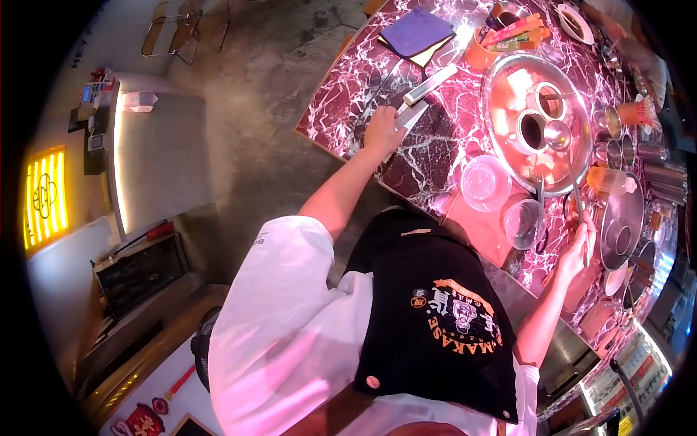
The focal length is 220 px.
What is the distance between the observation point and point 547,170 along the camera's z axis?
511mm

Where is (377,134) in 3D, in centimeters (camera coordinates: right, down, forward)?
(2.4, -19.2, 46.8)

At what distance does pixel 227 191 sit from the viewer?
60.94 inches

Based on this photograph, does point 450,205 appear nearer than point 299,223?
No

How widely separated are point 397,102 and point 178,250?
2551 mm

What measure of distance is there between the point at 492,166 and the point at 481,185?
0.06 m

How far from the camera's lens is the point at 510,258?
1.810 feet

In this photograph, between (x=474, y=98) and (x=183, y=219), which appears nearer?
(x=474, y=98)

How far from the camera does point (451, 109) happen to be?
49.6cm

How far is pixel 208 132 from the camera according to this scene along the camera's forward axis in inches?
56.83

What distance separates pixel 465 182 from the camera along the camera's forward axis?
534 mm

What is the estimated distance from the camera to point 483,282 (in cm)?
34.9

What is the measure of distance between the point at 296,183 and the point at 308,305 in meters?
1.35

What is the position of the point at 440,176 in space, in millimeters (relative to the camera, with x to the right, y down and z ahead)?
(192, -118, 546)

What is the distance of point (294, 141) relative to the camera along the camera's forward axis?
1380mm

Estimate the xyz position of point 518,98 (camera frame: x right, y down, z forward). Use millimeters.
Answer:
(455, -368, 473)

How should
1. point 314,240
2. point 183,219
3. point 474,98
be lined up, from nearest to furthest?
point 314,240 → point 474,98 → point 183,219

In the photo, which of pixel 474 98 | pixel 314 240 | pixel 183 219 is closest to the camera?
pixel 314 240

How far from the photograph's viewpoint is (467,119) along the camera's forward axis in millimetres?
494

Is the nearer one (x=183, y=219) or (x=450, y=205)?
(x=450, y=205)

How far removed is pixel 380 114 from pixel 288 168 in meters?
1.12

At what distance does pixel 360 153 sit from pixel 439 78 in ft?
0.92

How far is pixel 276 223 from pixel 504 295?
1637mm
